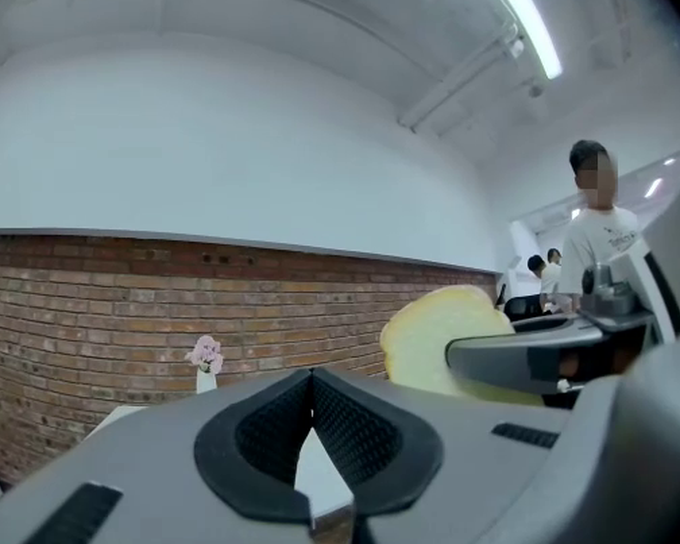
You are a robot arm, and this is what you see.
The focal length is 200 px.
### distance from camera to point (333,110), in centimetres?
Close to 117.1cm.

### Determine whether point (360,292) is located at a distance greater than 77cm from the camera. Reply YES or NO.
YES

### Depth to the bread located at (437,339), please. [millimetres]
I'd say 147mm.

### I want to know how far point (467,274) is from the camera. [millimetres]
Approximately 1935mm.

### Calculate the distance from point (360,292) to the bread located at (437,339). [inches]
Around 39.1in.

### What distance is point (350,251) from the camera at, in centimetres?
Point (350,251) sits about 100.0cm away.

